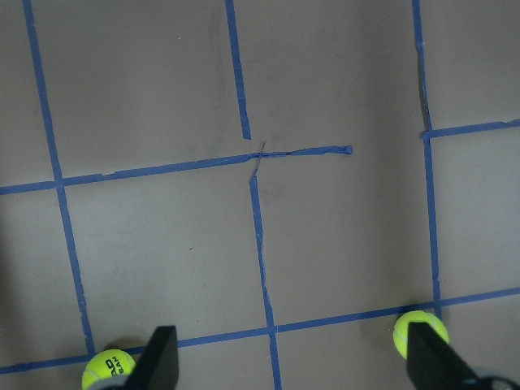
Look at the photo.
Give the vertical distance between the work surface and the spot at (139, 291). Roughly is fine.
0 centimetres
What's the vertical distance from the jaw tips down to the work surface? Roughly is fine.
34 centimetres
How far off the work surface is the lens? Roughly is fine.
49 centimetres
